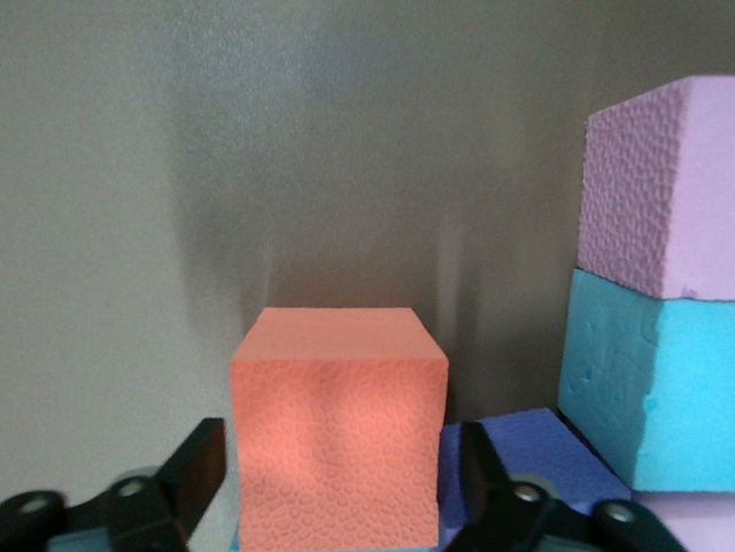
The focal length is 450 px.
Q1. If the orange-red block at pixel (340, 388) were in the middle of the frame, which direction, left or right, would the camera turn to put the light blue block at pixel (647, 385) there instead?
A1. Right

Q2. Passing an item from the spot of the orange-red block at pixel (340, 388) to the spot of the lilac block at pixel (657, 223), which image direction does it move: right or left?
A2. Right

Q3. If the robot shifts sideways to the camera's left, does it go toward or away from the light blue block at pixel (647, 385)?
A3. Away from

Q4. Turn this picture upside down. Is the lilac block at pixel (657, 223) then on the right or left of the purple block at pixel (532, 442)?
A4. Left

Q5. Is the purple block at pixel (532, 442) lost if only the left half of the frame is kept?
A5. Yes

